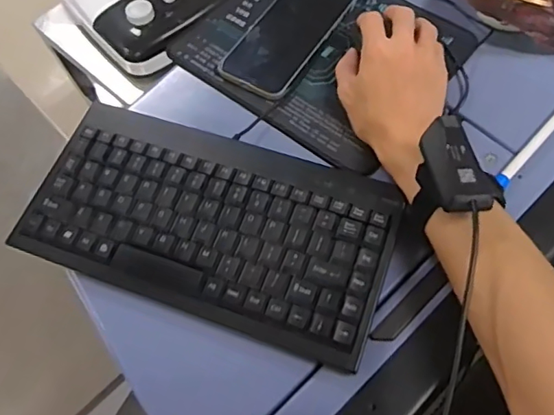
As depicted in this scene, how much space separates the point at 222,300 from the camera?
1.323 ft

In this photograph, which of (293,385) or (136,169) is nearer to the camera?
(293,385)

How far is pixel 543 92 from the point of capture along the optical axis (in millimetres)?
474

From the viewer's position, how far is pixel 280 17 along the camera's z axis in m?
0.53

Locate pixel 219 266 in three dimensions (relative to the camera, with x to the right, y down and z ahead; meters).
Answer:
(-0.043, 0.043, 0.412)

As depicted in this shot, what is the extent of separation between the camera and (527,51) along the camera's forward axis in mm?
501

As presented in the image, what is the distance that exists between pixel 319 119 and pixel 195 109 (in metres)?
0.12

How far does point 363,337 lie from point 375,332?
1.9 cm

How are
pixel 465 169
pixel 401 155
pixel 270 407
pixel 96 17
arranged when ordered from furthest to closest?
pixel 96 17 → pixel 401 155 → pixel 270 407 → pixel 465 169

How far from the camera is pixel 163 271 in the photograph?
0.42 m

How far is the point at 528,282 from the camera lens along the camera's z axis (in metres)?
0.33

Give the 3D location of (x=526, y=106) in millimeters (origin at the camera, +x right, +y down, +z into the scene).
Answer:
(226, -92, 469)

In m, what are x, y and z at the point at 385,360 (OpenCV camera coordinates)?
(0.078, 0.108, 0.391)

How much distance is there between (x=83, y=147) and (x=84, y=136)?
12mm

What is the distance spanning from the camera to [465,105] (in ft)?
1.57

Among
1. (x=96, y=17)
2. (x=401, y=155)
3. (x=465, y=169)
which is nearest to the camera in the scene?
(x=465, y=169)

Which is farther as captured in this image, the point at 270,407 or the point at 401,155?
the point at 401,155

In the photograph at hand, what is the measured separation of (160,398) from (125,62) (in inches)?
24.93

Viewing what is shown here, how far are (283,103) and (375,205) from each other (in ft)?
0.48

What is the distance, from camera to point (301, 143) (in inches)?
18.90

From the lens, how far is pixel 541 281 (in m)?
0.33

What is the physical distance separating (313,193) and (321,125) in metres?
0.09

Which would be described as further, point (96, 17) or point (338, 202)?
point (96, 17)
